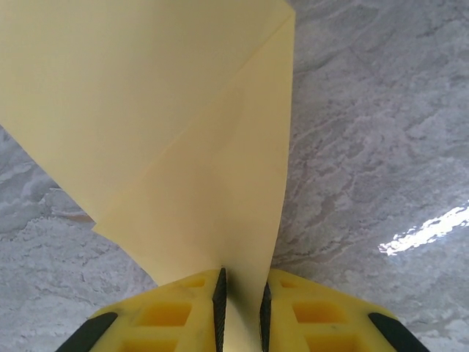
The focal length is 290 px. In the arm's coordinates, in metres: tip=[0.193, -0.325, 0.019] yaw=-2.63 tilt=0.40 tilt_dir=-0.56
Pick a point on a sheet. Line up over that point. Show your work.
Sheet: at (147, 110)
Spot straight below the gripper: (243, 281)
Offset right in the image ≈ -0.031 m
Offset up in the image ≈ 0.057 m
Image right, in the arm's axes = (cos(yaw), sin(yaw)) = (cos(-2.63), sin(-2.63)) = (-0.872, -0.490)
Image up, in the arm's axes = (-sin(yaw), cos(yaw)) = (0.490, -0.872)
Move = offset right * image right + offset up * image up = -0.031 * (-0.872, -0.490) + 0.057 * (0.490, -0.872) = (0.055, -0.035) m
Target = tip + move = (0.193, -0.325) + (0.055, -0.035) = (0.248, -0.360) m
Distance to move = sqrt(0.055^2 + (-0.035)^2) = 0.065 m
Lined up already (within 0.02 m)? 0.065 >= 0.02, so no
